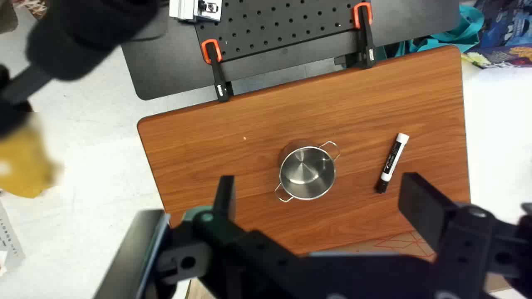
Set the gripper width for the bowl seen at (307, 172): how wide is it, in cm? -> 10 centimetres.
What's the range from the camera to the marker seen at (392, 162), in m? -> 0.58 metres.
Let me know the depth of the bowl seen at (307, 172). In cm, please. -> 58 centimetres.
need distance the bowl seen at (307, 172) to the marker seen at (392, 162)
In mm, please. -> 164 millimetres.
